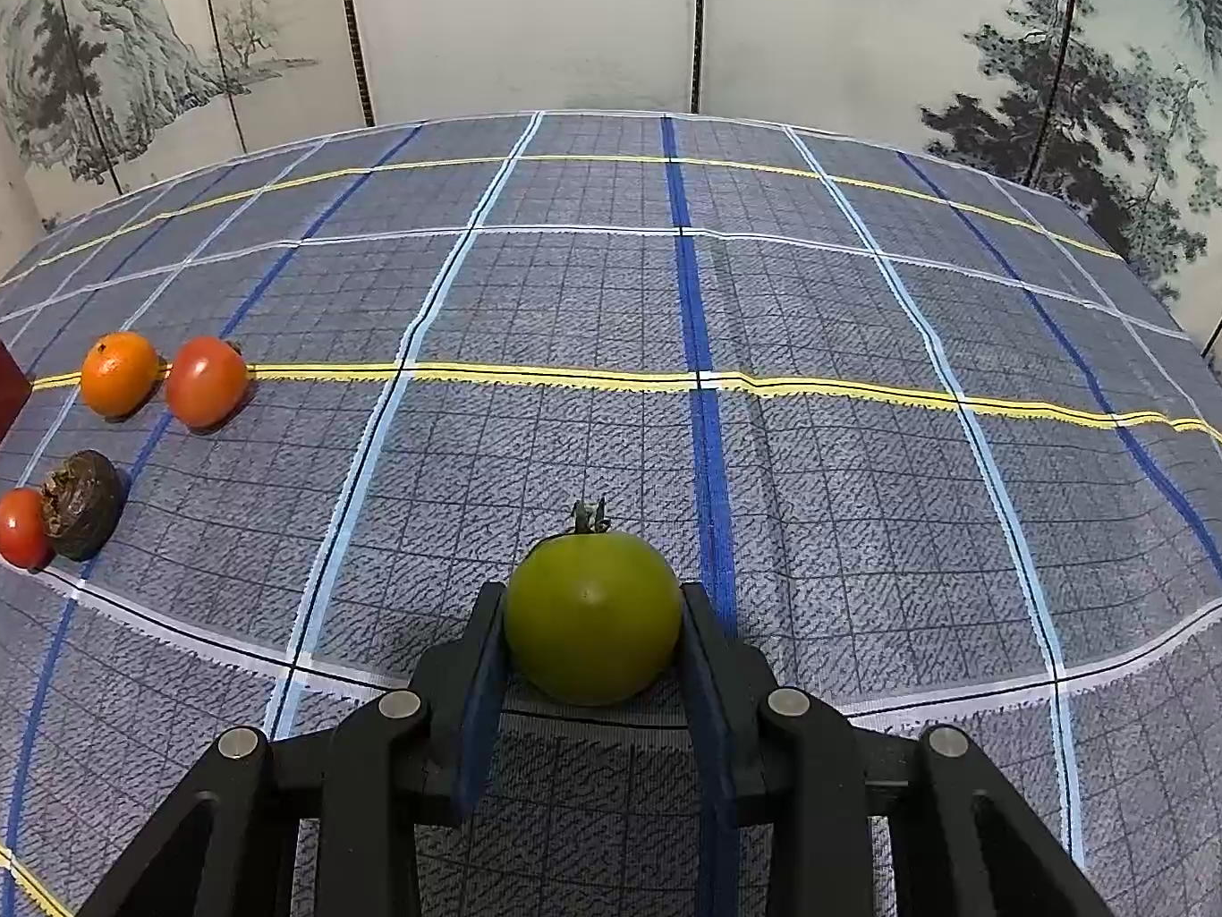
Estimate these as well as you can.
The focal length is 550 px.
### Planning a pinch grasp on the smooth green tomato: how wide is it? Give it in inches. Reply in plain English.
The true width of the smooth green tomato is 1.4 in.

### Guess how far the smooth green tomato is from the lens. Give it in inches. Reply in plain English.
The estimated depth of the smooth green tomato from the camera is 3.8 in.

